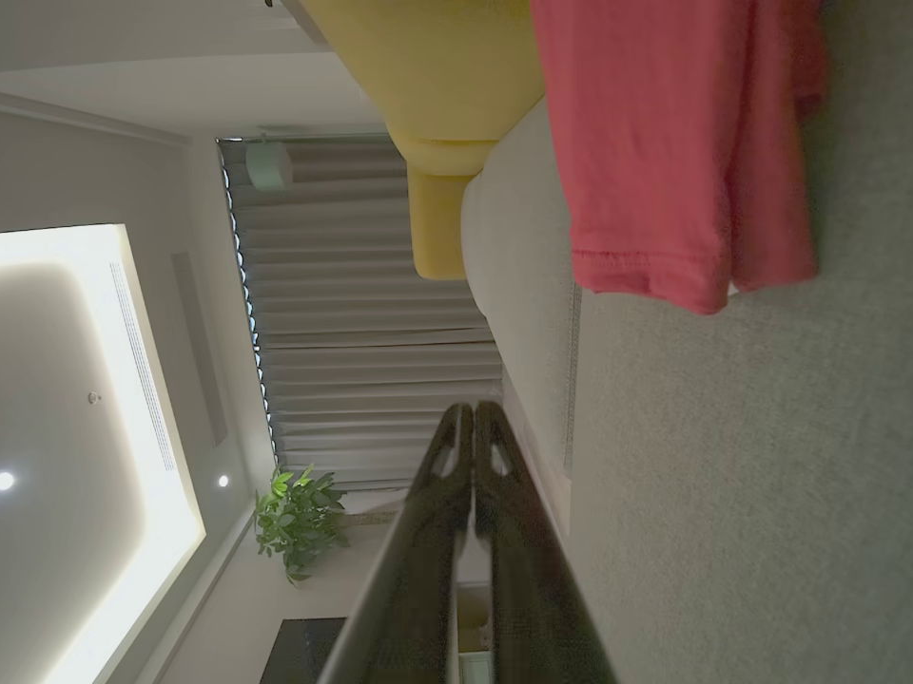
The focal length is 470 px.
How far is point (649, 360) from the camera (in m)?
0.245
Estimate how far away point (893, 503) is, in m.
0.117
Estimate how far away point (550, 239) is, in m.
0.583
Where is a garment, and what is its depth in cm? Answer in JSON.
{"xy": [686, 77], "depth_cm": 13.9}
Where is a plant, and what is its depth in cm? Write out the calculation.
Pixel: (298, 511)
Endpoints: (258, 551), (337, 489)
Apparent size = √((337 − 258)² + (551 − 489)²) = 100 px
True size ≈ 73.2 cm
Depth = focal length × true size ÷ apparent size = 470 × 73.2 ÷ 100 = 344.0 cm
